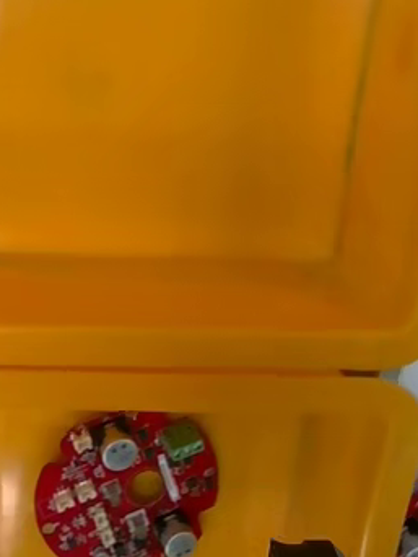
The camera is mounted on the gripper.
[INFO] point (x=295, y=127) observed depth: 11 inches.
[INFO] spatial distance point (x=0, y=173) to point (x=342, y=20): 6 inches.
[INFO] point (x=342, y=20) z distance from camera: 10 inches.
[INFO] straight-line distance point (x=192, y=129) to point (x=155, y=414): 5 inches.
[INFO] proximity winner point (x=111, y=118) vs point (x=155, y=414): Point (x=111, y=118).
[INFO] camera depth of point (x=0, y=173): 10 inches.
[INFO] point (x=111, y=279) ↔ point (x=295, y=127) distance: 4 inches.
